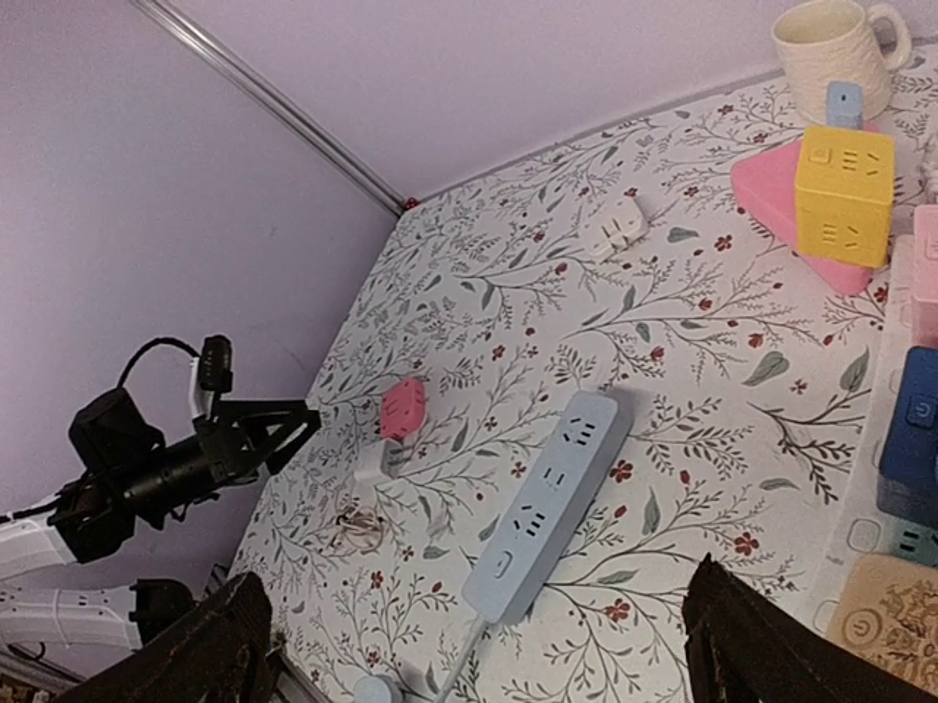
up-down alignment to the light blue plug at pixel (844, 95), tool frame: up by 14.0 centimeters
the pink cube at pixel (405, 402) sideways correction: left by 7.1 centimeters
the light blue plug at pixel (844, 95) horizontal offset from tool tip: right by 25.7 centimeters
